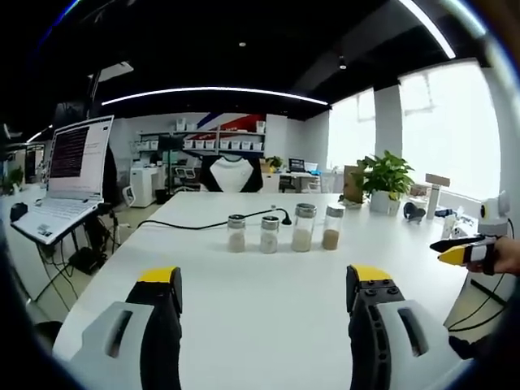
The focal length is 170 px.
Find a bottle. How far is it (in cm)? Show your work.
Position in the image: (305, 211)
Edges: (299, 251), (306, 204)
Size in pixels = √((306 - 299)² + (251 - 204)²) = 48 px
Real size ≈ 12.5 cm
Distance from the camera = focal length · real size / size in pixels = 170 · 12.5 / 48 = 44.3 cm
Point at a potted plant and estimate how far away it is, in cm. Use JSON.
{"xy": [385, 180], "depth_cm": 78.2}
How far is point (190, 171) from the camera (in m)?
4.37
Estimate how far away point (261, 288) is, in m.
0.28
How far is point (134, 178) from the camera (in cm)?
247.3
